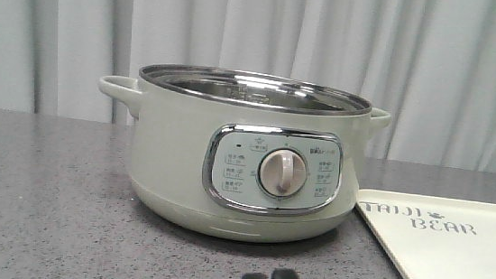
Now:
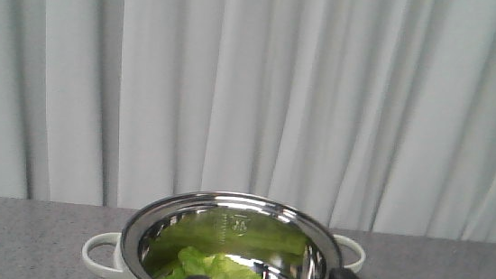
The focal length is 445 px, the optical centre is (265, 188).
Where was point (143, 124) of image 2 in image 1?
[155, 33]
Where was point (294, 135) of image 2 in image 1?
[308, 49]
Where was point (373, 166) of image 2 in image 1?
[388, 88]
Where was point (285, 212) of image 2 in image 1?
[302, 88]
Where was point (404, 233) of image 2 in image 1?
[419, 162]
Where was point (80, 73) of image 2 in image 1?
out of view
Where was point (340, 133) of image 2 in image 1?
[354, 50]
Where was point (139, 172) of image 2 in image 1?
hidden
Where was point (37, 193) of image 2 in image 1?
[44, 111]
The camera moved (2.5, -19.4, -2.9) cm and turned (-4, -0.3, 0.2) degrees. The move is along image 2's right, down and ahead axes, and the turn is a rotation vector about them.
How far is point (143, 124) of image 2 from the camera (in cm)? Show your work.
Same point in image 1: (155, 33)
Lens distortion: small
With the camera's turn undone = (155, 33) rotated by (4, 0.3, -0.2) degrees = (154, -2)
Shift in y = -2 − 124 = -126 px
Pixels from centre = -2 − 188 = -190 px
Depth = (focal length × move down − pixels from centre × move ahead) / shift = (445 × (-19.4) − (-190) × (-2.9)) / (-126) = (-8633 − 551) / (-126) = -9184 / (-126) = 72.9 cm
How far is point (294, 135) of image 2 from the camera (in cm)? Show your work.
Same point in image 1: (308, 49)
Lens distortion: small
With the camera's turn undone = (308, 49) rotated by (4, 0.3, -0.2) degrees = (311, 14)
Shift in y = 14 − 135 = -121 px
Pixels from centre = 14 − 188 = -174 px
Depth = (focal length × move down − pixels from centre × move ahead) / shift = (445 × (-19.4) − (-174) × (-2.9)) / (-121) = (-8633 − 504.6) / (-121) = -9137.6 / (-121) = 75.5 cm
